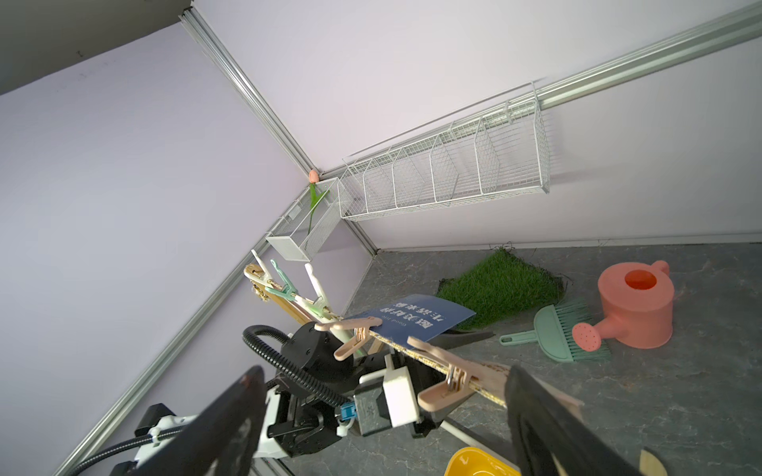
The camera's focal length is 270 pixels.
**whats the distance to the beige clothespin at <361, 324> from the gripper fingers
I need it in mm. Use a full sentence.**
Measured at the fingertips, my distance to the beige clothespin at <361, 324> is 180 mm.

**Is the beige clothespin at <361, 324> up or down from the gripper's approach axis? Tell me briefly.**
Move down.

